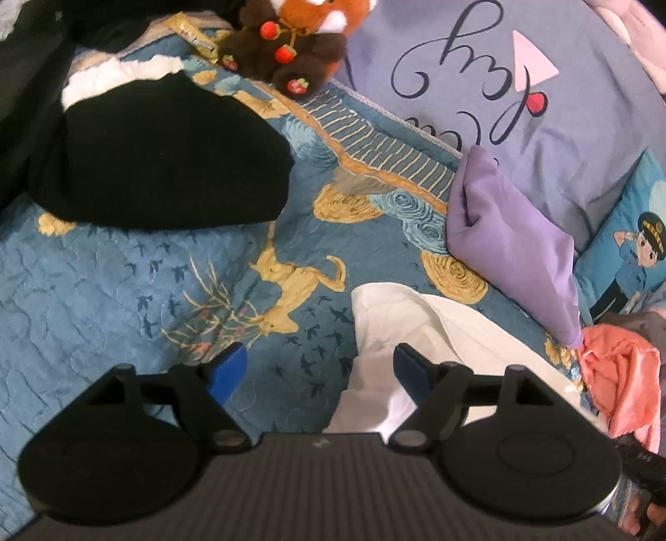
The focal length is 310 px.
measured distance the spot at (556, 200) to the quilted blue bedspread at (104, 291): 67.2 centimeters
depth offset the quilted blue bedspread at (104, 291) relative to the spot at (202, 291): -5.5 centimeters
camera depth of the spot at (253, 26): 31.6 centimeters
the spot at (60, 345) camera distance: 15.9 centimeters
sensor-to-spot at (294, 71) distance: 35.7 centimeters
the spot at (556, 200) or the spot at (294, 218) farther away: the spot at (556, 200)
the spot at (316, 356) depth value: 23.2 centimeters
